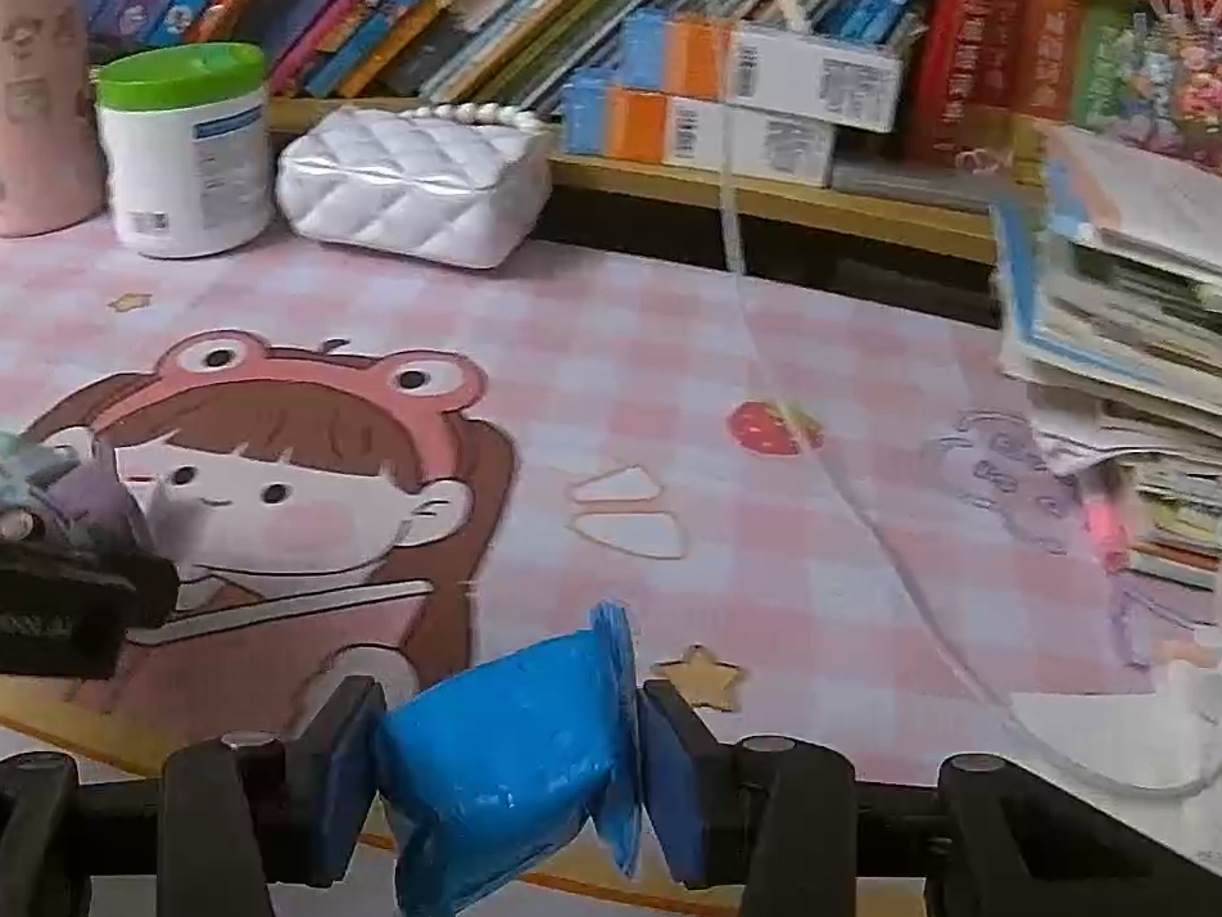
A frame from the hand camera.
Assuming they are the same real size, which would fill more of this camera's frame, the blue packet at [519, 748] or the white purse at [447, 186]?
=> The blue packet.
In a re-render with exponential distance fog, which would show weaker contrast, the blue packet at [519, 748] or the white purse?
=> The white purse.
